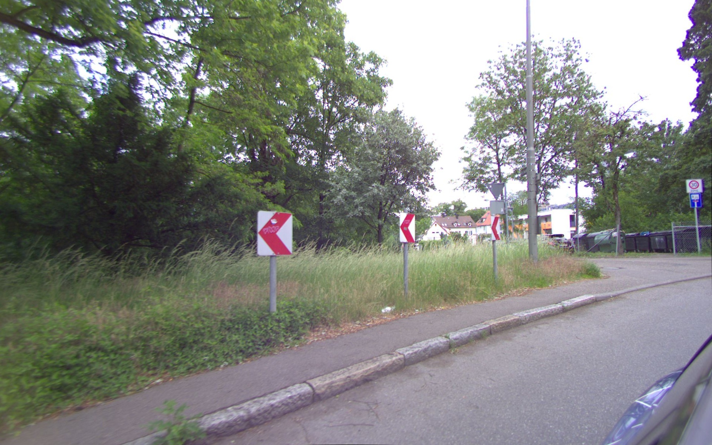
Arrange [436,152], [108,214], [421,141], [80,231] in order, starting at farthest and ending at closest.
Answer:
[421,141] → [436,152] → [108,214] → [80,231]

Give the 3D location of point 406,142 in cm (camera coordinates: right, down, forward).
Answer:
(208, -273, 1377)

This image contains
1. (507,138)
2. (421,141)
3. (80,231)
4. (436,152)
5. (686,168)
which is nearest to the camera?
(80,231)

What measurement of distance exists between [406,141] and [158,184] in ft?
28.5

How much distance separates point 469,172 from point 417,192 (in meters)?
22.8

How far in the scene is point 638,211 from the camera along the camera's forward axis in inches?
1266

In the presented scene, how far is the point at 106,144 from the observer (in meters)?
7.33

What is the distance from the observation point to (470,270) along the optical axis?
7572 millimetres

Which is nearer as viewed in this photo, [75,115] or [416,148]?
[75,115]

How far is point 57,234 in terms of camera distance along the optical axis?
282 inches

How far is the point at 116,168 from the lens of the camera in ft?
21.8

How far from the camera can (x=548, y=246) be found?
12.8 meters

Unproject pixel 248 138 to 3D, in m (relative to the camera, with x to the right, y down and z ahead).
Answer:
(-5.44, -4.06, 19.42)

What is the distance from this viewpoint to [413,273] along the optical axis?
267 inches

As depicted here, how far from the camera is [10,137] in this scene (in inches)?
317

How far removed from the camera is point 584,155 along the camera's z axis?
19.3 m

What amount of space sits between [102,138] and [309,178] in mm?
9981

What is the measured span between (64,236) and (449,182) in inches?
1406

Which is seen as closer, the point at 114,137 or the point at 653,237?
the point at 114,137

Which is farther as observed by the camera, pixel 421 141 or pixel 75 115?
pixel 421 141

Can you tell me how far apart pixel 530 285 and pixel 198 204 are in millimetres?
7760

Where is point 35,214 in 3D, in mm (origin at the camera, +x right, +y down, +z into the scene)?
(-6282, -82, 7315)

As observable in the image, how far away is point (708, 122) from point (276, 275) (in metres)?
22.5
